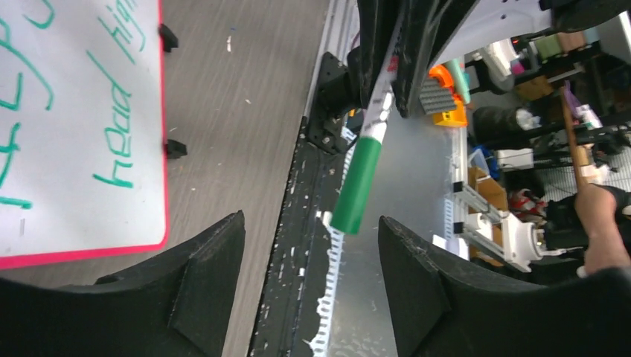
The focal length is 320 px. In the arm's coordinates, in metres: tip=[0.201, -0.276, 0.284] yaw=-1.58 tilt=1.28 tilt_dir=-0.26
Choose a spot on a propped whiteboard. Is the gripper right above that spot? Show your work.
Propped whiteboard: at (84, 163)
Where the gripper would land: (309, 218)
Gap right in the image: about -0.085 m
Gap up in the image: about 0.049 m
Image right, in the arm's axes = (cos(yaw), sin(yaw)) = (cos(-1.58), sin(-1.58)) = (-0.009, -1.000)
Image up, in the arm's axes = (-sin(yaw), cos(yaw)) = (1.000, -0.009)
Move = gap right * image right + gap up * image up = -0.085 * (-0.009, -1.000) + 0.049 * (1.000, -0.009) = (0.050, 0.085) m
Target = tip + move = (0.201, -0.276) + (0.050, 0.085) = (0.251, -0.191) m
Distance to move = sqrt(0.050^2 + 0.085^2) = 0.099 m
Lined up (within 0.02 m)? 0.099 >= 0.02, so no
